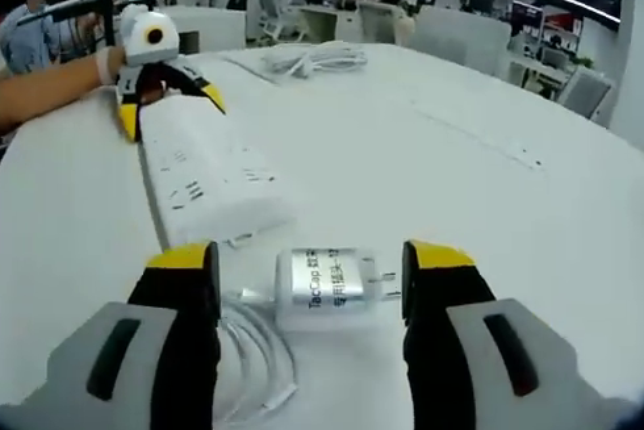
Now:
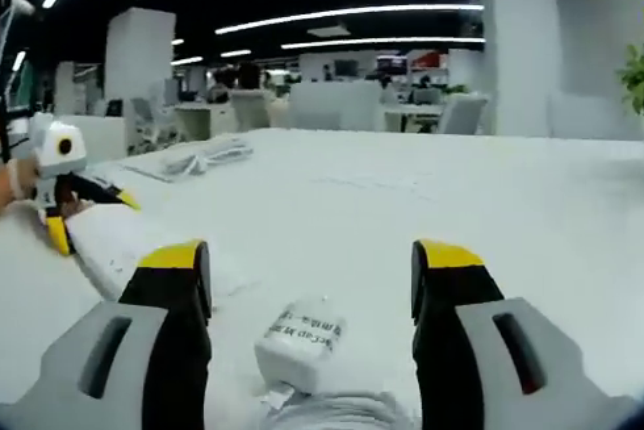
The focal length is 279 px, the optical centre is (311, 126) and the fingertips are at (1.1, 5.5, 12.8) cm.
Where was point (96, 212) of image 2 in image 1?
[173, 103]
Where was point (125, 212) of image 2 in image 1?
[205, 107]
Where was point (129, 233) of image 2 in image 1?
[196, 131]
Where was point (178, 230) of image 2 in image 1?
[255, 135]
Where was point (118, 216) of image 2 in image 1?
[196, 110]
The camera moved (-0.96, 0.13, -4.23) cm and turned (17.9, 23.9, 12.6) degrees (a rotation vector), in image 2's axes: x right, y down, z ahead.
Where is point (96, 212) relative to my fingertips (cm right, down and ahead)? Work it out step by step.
Match in image 1: (173, 103)
Lens distortion: too large to triangulate
Depth ≈ 22.5 cm
Right of the camera ≈ -23.3 cm
Down from the camera ≈ 9.3 cm
From the fingertips = (right, down, depth) − fingertips = (-23.3, 9.3, 22.5) − (1.1, 5.5, 12.8) = (-24.4, 3.8, 9.7) cm
Would the fingertips close on that exact spot? no
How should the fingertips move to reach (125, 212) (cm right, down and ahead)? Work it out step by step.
Match in image 1: (205, 107)
Lens distortion: too large to triangulate
Depth ≈ 24.8 cm
Right of the camera ≈ -20.6 cm
Down from the camera ≈ 9.5 cm
From the fingertips = (right, down, depth) − fingertips = (-20.6, 9.5, 24.8) − (1.1, 5.5, 12.8) = (-21.7, 4.0, 12.0) cm
Would the fingertips close on that exact spot? no
